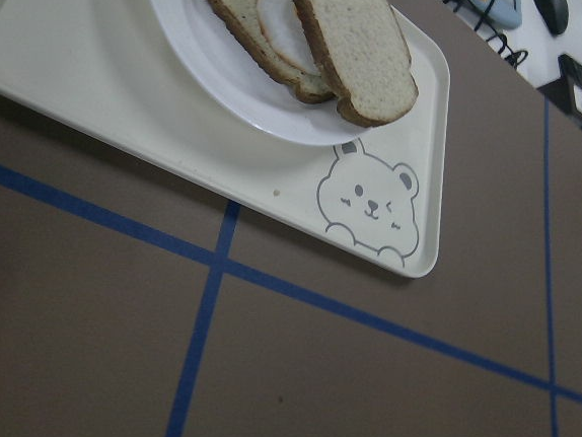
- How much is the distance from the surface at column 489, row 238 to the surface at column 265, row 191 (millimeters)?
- 224 millimeters
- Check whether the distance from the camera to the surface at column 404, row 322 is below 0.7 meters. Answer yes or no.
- yes
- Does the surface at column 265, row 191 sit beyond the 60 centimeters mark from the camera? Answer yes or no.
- no
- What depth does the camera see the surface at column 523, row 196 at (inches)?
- 18.7 inches
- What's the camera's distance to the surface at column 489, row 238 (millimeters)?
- 435 millimeters
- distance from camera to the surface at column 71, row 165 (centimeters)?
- 29.4 centimeters
